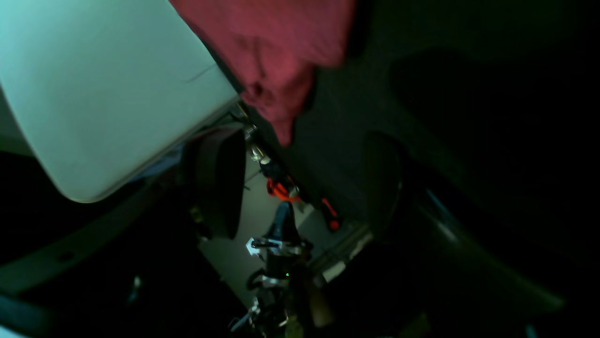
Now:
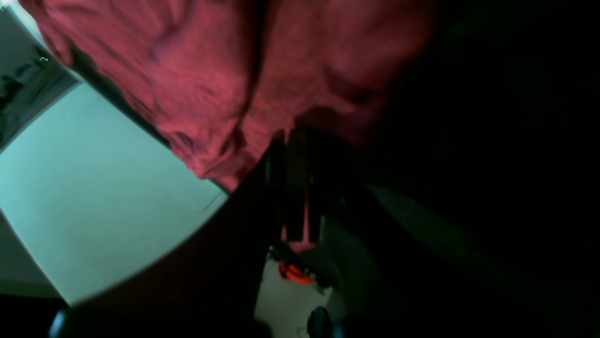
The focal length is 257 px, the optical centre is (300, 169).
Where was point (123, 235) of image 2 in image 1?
[94, 85]
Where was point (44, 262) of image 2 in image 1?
[7, 94]
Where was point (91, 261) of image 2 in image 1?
[57, 105]
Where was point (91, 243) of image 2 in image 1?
[58, 86]
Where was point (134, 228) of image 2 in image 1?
[108, 80]
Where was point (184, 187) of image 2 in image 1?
[172, 47]
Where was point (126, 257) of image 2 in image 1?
[97, 109]
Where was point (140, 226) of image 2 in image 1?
[115, 80]
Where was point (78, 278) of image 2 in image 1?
[43, 119]
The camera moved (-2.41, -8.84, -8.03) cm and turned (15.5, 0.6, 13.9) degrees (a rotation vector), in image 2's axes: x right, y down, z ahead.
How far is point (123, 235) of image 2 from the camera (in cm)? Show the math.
Match in image 1: (94, 85)
Lens distortion: small
Without the rotation = (94, 85) rotated by (-15.5, -0.6, -13.9) degrees = (89, 207)
Parallax in x = 89 − 123 = -34 px
Pixels from centre = 89 − 300 = -211 px
Depth = (focal length × move right − pixels from centre × move ahead) ÷ parallax = (257 × (-2.41) − (-211) × (-8.03)) ÷ (-34) = (-619.37 − 1694.33) ÷ (-34) = -2313.7 ÷ (-34) = 68.0 cm
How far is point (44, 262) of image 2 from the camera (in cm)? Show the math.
Match in image 1: (7, 94)
Lens distortion: too large to triangulate
Depth by eye ≈ 66.4 cm
